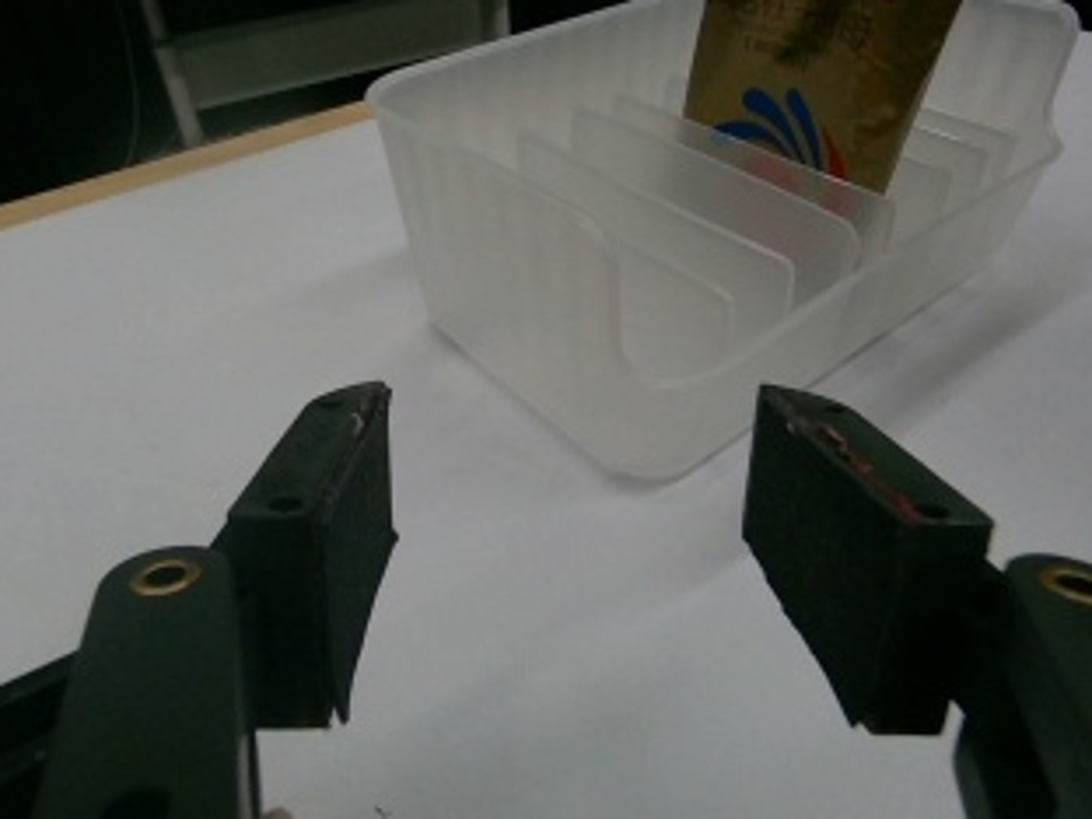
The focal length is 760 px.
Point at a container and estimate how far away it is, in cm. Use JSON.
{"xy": [747, 257], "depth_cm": 23.2}
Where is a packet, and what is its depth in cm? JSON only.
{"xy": [820, 47], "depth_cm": 24.6}
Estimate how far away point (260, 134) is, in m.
0.45
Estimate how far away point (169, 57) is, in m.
1.48
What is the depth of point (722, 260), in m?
0.24
